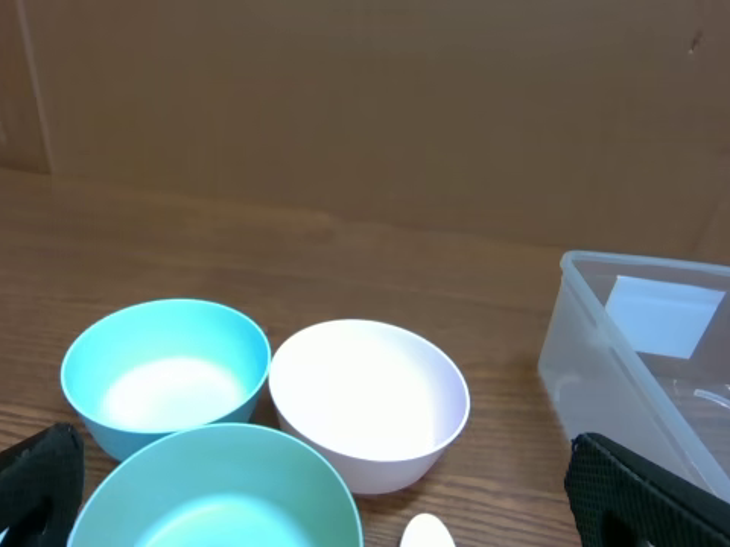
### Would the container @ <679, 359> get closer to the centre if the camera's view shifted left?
no

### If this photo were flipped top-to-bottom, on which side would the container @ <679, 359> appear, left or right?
right

